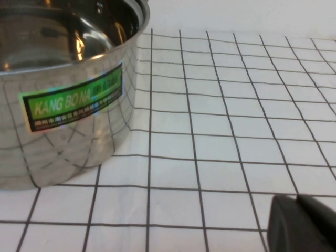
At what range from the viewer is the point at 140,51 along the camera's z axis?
19.27 inches

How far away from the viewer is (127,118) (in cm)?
31.7

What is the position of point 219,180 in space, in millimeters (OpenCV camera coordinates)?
(52, 48, 320)

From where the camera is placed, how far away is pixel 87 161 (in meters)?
0.29

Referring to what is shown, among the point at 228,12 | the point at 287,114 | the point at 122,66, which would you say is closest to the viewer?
the point at 122,66

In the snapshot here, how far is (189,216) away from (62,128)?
13.3 centimetres

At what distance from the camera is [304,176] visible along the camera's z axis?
340mm

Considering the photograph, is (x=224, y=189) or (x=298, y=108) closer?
(x=224, y=189)

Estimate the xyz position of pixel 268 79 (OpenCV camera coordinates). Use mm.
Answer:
(151, -80, 478)

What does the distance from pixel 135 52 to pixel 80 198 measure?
0.14 meters

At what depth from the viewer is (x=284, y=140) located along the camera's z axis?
0.38m

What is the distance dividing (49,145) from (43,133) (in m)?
0.01

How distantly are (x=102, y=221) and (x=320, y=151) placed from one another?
258 mm

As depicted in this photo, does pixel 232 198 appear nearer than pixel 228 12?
Yes

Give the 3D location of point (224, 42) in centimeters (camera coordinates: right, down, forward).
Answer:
(9.8, -15.4, 54.6)

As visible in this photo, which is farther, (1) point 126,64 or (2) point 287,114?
(2) point 287,114

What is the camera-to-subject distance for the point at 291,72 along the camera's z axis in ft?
1.64

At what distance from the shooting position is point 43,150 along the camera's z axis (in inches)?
9.80

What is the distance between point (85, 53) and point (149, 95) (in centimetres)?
9.3

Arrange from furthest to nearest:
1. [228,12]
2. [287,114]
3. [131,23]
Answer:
1. [228,12]
2. [287,114]
3. [131,23]

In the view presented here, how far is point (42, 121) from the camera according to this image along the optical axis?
227 mm

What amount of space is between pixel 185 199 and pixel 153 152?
0.07m

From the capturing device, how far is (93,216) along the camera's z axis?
27.2 centimetres
